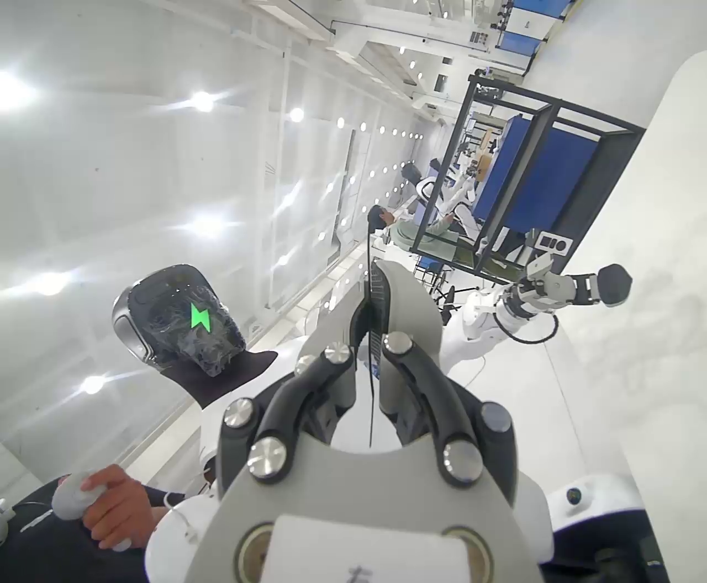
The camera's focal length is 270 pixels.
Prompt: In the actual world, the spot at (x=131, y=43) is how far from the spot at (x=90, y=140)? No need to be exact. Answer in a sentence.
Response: The actual distance between the spot at (x=131, y=43) and the spot at (x=90, y=140) is close to 1.2 metres.

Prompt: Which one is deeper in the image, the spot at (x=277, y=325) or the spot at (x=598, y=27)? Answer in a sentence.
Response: Between the spot at (x=598, y=27) and the spot at (x=277, y=325), the object deeper in the scene is the spot at (x=277, y=325).

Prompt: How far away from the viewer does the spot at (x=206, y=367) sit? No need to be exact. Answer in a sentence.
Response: Measured from the camera, the spot at (x=206, y=367) is 0.5 metres away.

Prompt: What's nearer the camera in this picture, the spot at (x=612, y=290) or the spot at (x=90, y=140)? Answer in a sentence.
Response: In the depth comparison of the spot at (x=612, y=290) and the spot at (x=90, y=140), the closer one is the spot at (x=612, y=290).

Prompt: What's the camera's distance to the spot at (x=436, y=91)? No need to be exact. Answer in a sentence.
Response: Relative to the camera, the spot at (x=436, y=91) sits at a depth of 6.3 metres.

